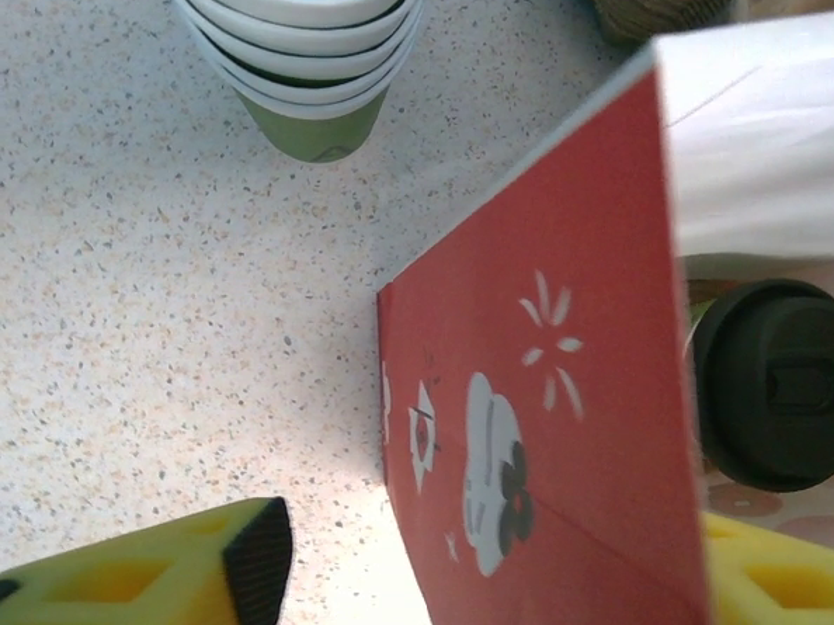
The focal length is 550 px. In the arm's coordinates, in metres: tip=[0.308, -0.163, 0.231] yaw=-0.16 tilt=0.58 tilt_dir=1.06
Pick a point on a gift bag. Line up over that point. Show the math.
Gift bag: at (507, 492)
Where the gripper would land: (373, 415)
Gap right in the picture ~ 0.009 m
Gap up in the picture ~ 0.006 m, after correcting for the viewing angle (in raw pixels, the point is below the landing spot)
Picture right, in the arm's axes = (cos(yaw), sin(yaw)) = (cos(-0.16), sin(-0.16)) = (0.987, -0.159)
Picture up, in the arm's axes = (-sin(yaw), cos(yaw)) = (0.159, 0.987)
Move = gap right * picture right + gap up * picture up = 0.009 * (0.987, -0.159) + 0.006 * (0.159, 0.987) = (0.010, 0.004) m
Target = tip + move = (0.308, -0.163) + (0.010, 0.004) = (0.318, -0.159) m
Distance to move = sqrt(0.010**2 + 0.004**2) = 0.011 m
Lined up to begin with (within 0.02 m)? 0.011 < 0.02, so yes
